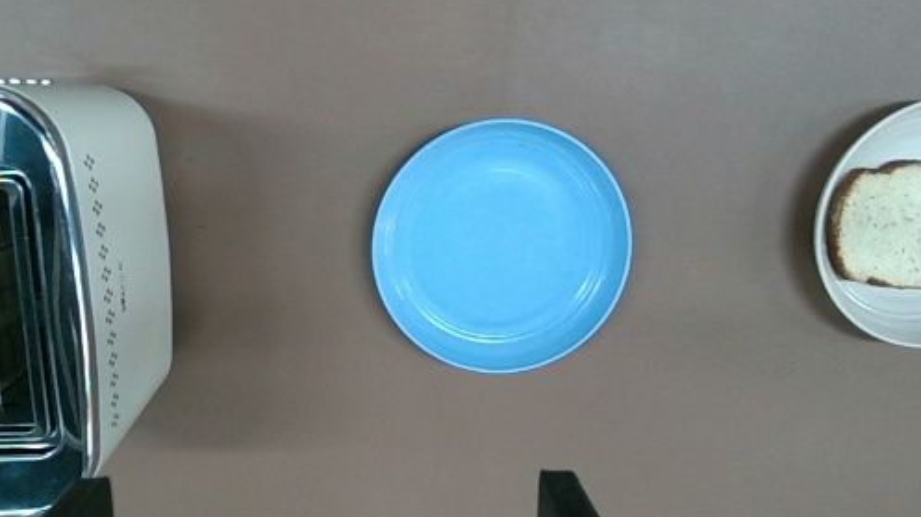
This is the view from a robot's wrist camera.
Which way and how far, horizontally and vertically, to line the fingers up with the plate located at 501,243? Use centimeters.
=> 10.7 right / 0.8 up
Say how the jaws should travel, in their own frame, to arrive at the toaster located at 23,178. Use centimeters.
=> 17.5 left / 6.5 up / 21.5 forward
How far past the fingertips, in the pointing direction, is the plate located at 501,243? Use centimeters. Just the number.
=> 40.0
